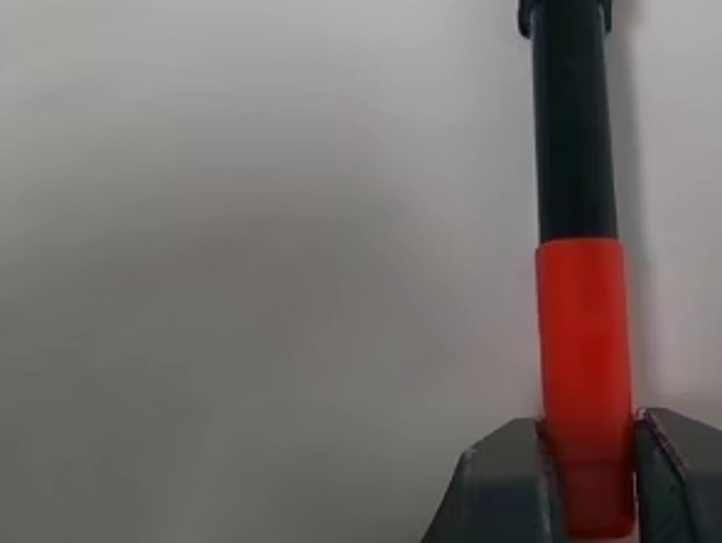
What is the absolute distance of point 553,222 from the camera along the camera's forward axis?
0.327ft

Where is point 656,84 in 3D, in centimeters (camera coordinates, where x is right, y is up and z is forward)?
(3.5, 2.2, 11.4)

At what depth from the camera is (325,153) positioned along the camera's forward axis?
4.60 inches

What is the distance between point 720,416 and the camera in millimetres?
99

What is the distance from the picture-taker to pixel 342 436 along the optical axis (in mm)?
104

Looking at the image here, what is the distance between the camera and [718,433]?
0.080 m

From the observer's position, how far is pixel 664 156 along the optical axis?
111 mm

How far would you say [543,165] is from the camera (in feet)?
0.343

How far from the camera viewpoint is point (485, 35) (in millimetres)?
122

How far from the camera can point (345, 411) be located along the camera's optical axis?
0.105 metres

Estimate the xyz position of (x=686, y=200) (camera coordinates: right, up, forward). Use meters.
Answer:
(0.037, 0.008, 0.108)
